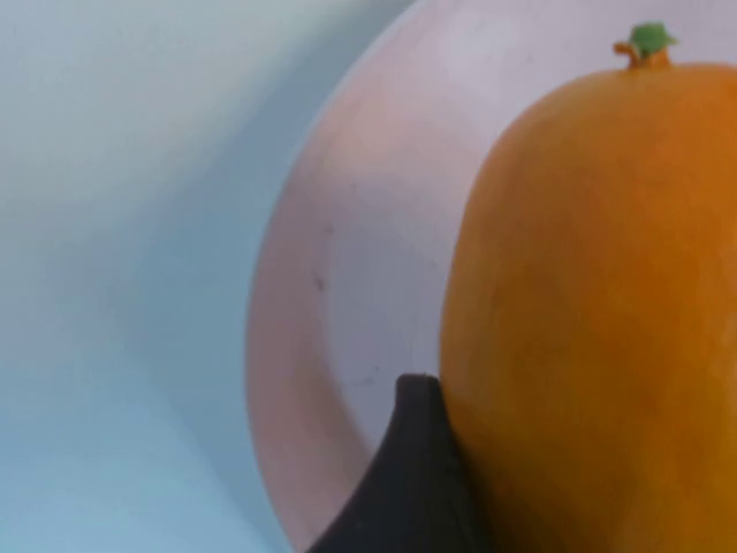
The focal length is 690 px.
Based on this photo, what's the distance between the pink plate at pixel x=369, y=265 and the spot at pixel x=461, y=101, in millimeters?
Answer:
40 mm
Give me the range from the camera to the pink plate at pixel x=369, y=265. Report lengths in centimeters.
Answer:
15.7 cm
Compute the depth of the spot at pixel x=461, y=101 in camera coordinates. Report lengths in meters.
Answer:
0.145 m
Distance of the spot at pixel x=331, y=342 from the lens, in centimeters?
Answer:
16.3 cm
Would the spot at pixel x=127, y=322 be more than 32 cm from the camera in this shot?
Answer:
no
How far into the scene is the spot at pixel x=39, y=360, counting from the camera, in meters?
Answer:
0.174 m
